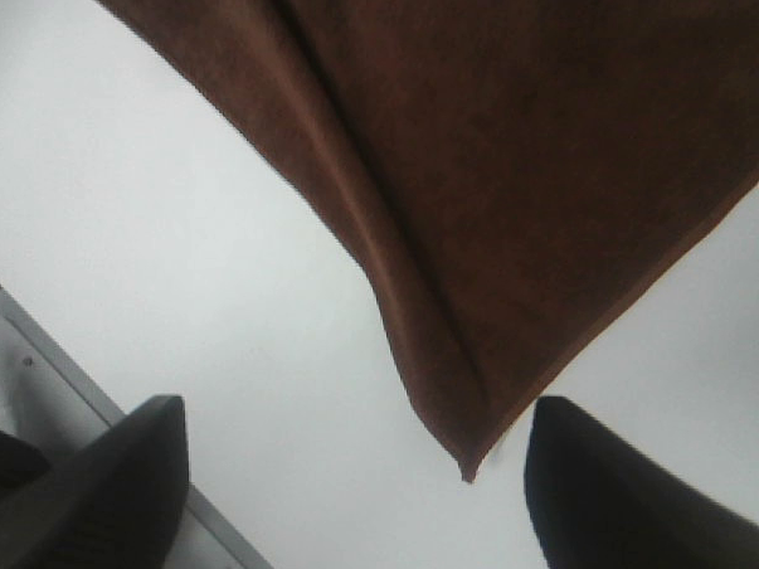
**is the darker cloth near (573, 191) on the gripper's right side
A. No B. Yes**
B.

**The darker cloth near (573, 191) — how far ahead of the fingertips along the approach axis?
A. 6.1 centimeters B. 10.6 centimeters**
B.

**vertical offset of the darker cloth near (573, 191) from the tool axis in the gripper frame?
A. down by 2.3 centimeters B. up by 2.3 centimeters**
B.

